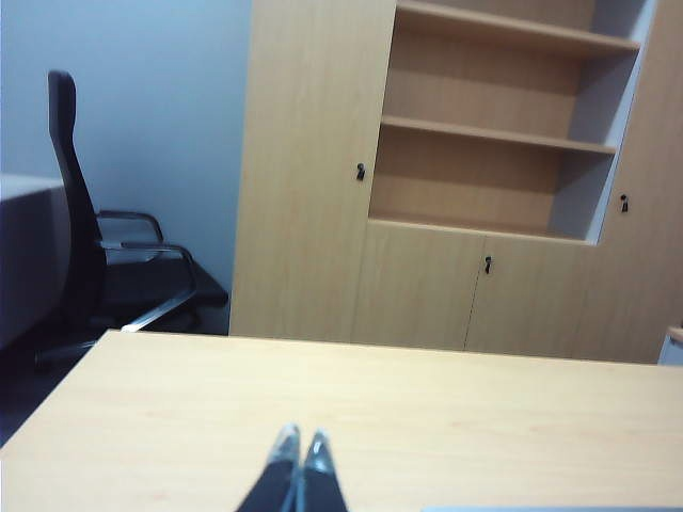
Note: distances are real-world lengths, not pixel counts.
Question: What's the distance between the point at (533, 308) and the point at (662, 456)?
Answer: 5.3 feet

Question: What's the distance between the point at (605, 299) and the point at (79, 147)?
Answer: 8.0 feet

Question: What's the distance between the point at (304, 221) and the point at (80, 403)?
Answer: 4.6 feet

Question: Along the viewing direction, how far away is the point at (80, 403)?
Answer: 1.8 feet

Question: I want the one farther from the camera, the point at (304, 221) or the point at (662, 456).
Answer: the point at (304, 221)

